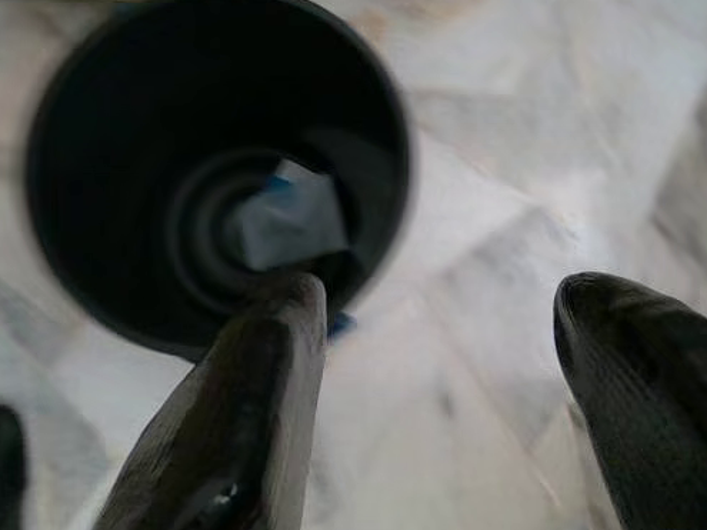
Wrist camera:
how far between the surface at <650, 260> and the surface at <509, 489>
Give it in meters. Just the number.
0.332
What is the direct line distance between the surface at <332, 160> and the surface at <589, 212> (meters)? Just the number.
0.333
Camera-to-surface at <376, 382> range (meters)? Just the number.
0.683
Depth estimate for the surface at <509, 419>, please. Give it in meters. Just the number.
0.689
Quick one: depth of the surface at <509, 489> (meters)? Just the number.
0.681
How far apart, point to point, are the surface at <376, 382> and the surface at <623, 110> (meters)? Just the number.
0.478
